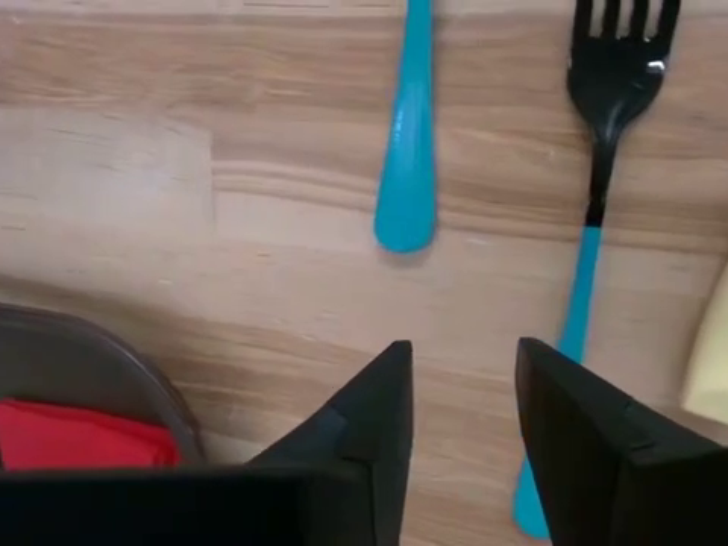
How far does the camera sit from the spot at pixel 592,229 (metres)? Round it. 0.14 m
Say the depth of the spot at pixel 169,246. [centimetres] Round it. 21 cm
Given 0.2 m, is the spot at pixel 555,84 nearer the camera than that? Yes
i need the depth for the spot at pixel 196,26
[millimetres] 179 mm
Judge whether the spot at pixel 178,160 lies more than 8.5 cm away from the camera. Yes
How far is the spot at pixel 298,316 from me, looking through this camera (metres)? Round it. 0.19 m
